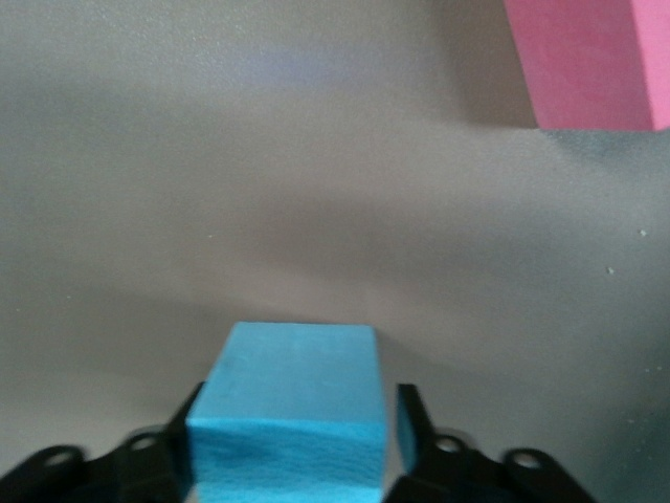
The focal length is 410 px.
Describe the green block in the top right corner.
The block in the top right corner is pink, not green, and only part of it is in view.
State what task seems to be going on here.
The gripper seems to be picking up or placing a block on a grey surface.
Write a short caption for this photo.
Robot gripper at a blue block
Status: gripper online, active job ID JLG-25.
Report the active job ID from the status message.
The active job ID is JLG-25.
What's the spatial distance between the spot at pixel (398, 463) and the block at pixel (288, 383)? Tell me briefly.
About 100 mm.
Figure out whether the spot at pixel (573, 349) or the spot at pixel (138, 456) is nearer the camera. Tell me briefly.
Looks like the spot at pixel (138, 456).
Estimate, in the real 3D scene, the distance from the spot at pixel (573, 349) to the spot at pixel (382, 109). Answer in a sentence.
The distance is about 135 mm.
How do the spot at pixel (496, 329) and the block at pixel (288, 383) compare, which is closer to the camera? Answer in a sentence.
The block at pixel (288, 383) sits closer.
